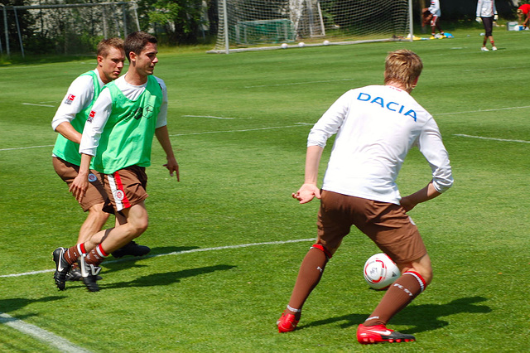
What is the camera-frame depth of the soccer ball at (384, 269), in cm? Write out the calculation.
Opposite edges: (367, 259), (391, 284)
Real size across the view ≈ 23.5 cm
Size in pixels = √((391 - 367)² + (284 - 259)²) = 35 px
Focal length ≈ 1660 px
Depth = focal length · real size / size in pixels = 1660 · 23.5 / 35 = 1114.6 cm
